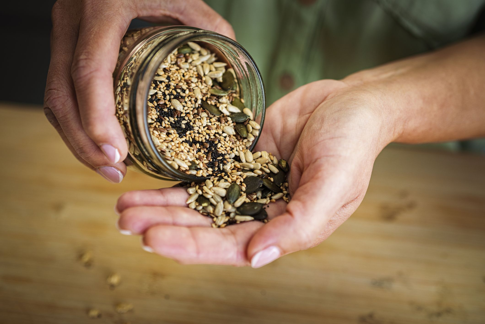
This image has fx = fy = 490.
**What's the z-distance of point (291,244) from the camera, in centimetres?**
23.9 centimetres.

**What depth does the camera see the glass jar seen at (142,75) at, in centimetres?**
26.1 centimetres.

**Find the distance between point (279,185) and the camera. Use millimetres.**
307 millimetres.

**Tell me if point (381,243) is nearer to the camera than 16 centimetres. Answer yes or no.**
No.

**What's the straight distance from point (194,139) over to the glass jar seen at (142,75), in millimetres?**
64 millimetres.

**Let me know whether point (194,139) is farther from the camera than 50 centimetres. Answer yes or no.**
No.

